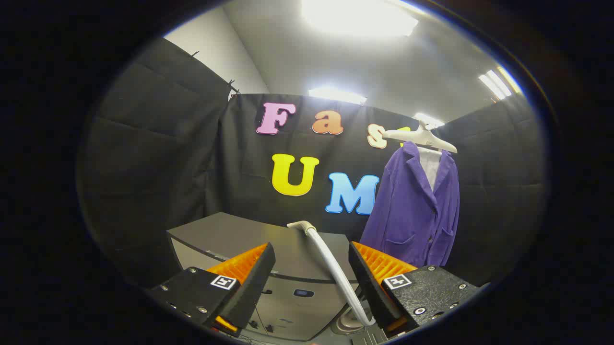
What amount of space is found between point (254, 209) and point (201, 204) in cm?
38.1

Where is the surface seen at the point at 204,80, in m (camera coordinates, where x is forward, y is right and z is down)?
(0.670, -0.733, -0.772)

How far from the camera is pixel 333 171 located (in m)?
1.051

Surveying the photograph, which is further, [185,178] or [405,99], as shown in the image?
[405,99]

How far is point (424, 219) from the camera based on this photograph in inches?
17.23

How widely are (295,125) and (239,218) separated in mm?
827

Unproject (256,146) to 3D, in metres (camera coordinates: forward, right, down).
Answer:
(1.016, -0.379, -0.252)

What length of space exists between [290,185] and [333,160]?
1.150 feet

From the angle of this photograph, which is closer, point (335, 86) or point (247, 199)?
point (247, 199)

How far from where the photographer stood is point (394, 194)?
18.54 inches

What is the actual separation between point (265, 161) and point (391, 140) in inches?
30.97

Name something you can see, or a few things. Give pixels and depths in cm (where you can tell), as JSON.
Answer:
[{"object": "purple jacket", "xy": [413, 206], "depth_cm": 45.4}, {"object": "grey cabinet", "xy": [230, 235], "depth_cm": 40.0}, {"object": "white hanger", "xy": [422, 137]}]

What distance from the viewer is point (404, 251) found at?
1.389ft

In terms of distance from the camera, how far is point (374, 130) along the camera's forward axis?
1102mm

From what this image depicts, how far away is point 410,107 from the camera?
230.8cm

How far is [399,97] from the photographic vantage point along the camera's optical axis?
7.029ft

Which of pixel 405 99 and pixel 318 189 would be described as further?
pixel 405 99

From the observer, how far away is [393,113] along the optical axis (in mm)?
1165
